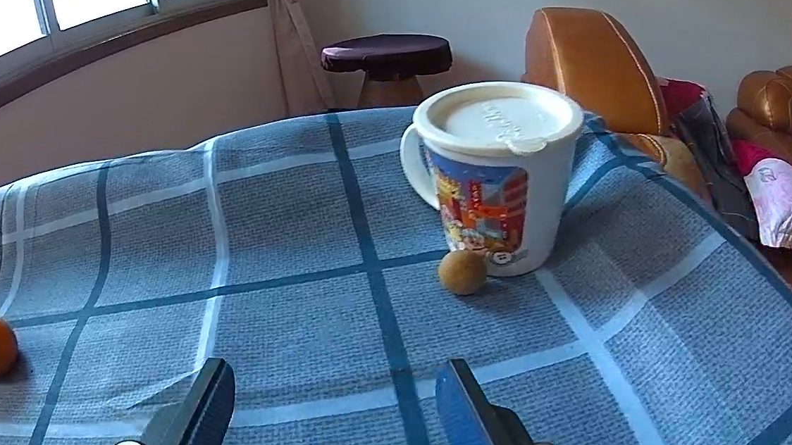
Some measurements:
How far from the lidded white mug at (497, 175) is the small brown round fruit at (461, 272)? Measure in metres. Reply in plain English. I get 0.063 meters.
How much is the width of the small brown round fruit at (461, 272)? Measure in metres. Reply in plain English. It's about 0.029 meters across.
